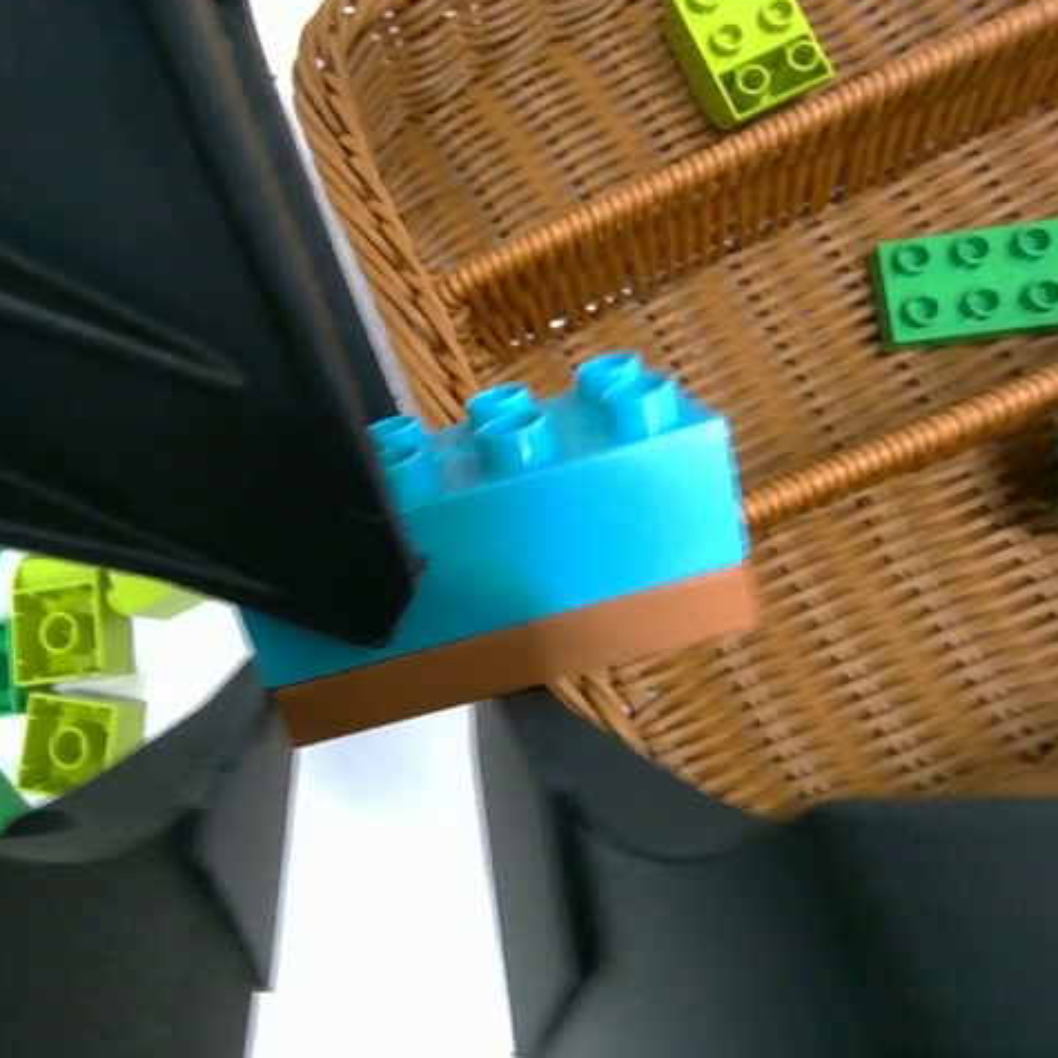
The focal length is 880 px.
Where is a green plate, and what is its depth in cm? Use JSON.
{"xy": [992, 281], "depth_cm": 24.8}
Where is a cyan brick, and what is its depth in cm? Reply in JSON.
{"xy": [564, 513], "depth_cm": 10.6}
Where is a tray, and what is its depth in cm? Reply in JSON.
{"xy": [921, 593], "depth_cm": 25.0}
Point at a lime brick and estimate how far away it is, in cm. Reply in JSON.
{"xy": [747, 43], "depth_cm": 26.4}
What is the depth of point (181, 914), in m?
0.063
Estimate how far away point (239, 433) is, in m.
0.091
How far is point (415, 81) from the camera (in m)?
0.285
